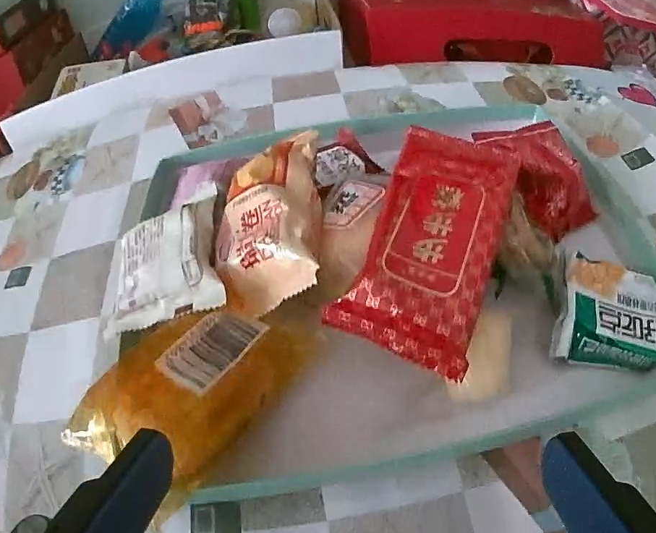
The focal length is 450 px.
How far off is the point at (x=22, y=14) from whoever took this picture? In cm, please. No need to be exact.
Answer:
46
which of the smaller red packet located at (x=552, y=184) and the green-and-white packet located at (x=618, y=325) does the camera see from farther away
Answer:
smaller red packet
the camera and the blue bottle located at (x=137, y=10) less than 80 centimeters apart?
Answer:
Yes
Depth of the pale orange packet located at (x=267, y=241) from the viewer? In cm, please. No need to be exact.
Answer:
19
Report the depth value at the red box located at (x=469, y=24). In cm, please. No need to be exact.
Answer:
45
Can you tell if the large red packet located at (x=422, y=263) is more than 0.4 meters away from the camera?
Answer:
No
